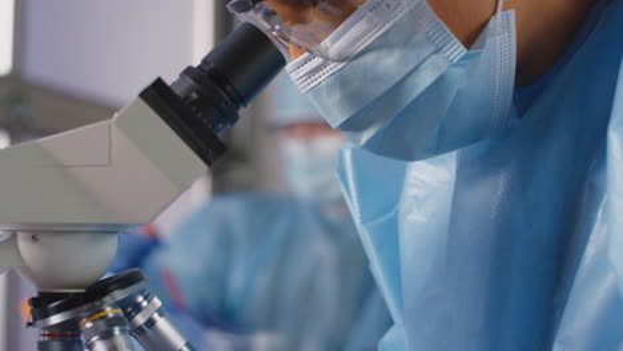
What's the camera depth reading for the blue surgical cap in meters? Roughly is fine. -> ~2.0 metres
